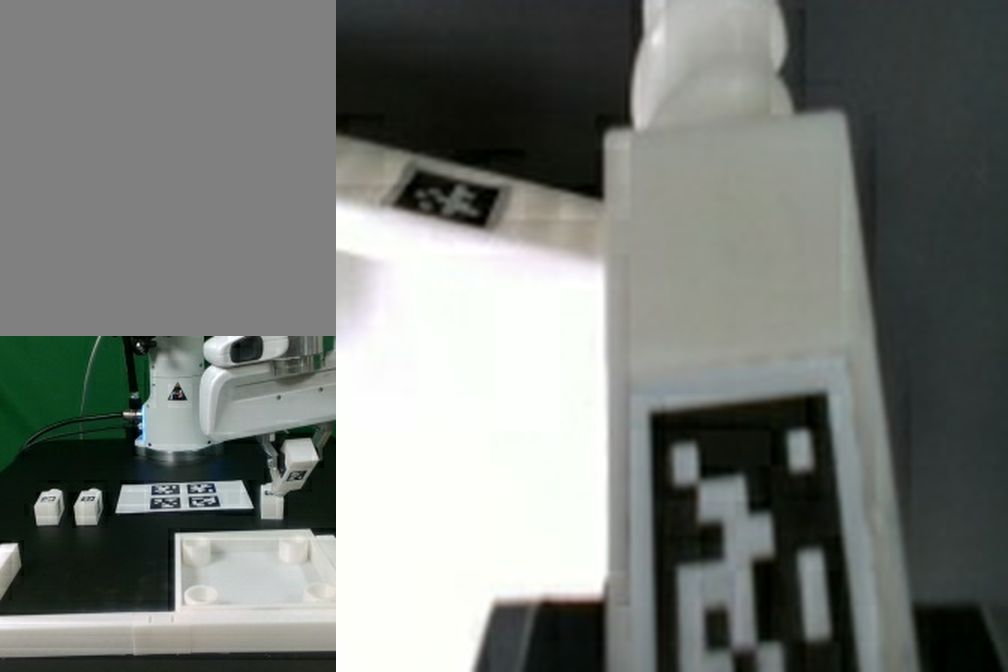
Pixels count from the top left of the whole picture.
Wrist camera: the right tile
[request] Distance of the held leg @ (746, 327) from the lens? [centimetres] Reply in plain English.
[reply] The distance between the lens and the held leg @ (746, 327) is 7.5 centimetres.
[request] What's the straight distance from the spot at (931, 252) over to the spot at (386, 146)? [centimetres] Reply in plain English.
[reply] The distance of the spot at (931, 252) from the spot at (386, 146) is about 14.5 centimetres.
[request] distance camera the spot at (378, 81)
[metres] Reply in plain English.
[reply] From the viewpoint of this photo, the spot at (378, 81) is 0.175 metres away.
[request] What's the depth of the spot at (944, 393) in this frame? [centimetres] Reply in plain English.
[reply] The distance between the lens and the spot at (944, 393) is 19.9 centimetres.
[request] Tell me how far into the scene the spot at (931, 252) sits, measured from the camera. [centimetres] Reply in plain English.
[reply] The spot at (931, 252) is at a depth of 19.1 centimetres.
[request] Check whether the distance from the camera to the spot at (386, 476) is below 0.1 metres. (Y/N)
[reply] N
